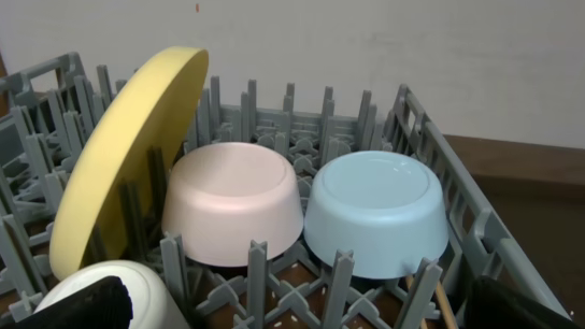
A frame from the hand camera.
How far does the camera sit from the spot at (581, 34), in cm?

51.8 cm.

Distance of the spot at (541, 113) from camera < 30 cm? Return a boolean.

False

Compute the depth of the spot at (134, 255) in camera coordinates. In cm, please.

28.9 cm.

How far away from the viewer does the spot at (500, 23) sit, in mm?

519 mm.

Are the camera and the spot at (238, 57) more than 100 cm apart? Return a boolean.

False

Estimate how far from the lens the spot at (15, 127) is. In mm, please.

401 mm.

